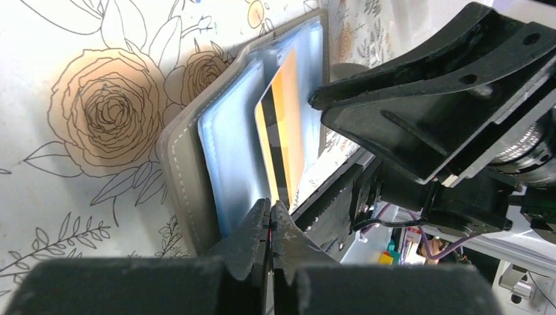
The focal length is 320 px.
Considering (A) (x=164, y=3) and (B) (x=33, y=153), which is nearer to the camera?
(B) (x=33, y=153)

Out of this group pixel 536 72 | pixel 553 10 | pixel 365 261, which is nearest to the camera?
pixel 536 72

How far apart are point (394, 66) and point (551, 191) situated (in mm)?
177

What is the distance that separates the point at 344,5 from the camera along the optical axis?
0.738 feet

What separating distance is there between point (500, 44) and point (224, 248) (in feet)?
0.650

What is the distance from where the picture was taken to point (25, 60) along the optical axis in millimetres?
78

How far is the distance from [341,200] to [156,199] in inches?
9.77

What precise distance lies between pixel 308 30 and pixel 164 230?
0.417ft

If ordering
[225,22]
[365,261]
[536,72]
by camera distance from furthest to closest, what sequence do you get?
[365,261] → [536,72] → [225,22]

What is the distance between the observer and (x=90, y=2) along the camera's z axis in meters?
0.087

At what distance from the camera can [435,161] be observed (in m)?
0.197

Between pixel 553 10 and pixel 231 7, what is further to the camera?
pixel 553 10

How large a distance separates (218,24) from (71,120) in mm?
68

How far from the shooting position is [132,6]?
0.098 meters

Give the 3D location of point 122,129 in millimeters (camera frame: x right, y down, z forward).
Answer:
(-52, -9, 105)

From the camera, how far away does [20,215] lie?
3.36 inches

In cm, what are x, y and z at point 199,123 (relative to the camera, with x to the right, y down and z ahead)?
(-2.8, -1.2, 11.5)

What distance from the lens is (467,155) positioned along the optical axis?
7.80 inches

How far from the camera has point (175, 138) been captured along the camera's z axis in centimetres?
10.9

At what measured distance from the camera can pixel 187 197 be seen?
0.117 metres

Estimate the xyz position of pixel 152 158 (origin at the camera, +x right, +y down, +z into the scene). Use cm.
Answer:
(-4.7, 0.1, 11.9)

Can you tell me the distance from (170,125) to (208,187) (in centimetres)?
2.9
